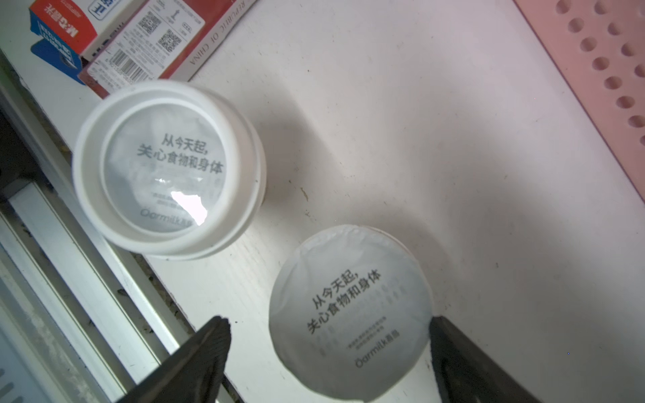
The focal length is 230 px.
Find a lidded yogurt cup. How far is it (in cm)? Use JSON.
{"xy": [167, 167], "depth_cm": 9.9}
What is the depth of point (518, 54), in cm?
17.5
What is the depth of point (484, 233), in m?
0.169
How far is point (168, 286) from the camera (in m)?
0.161
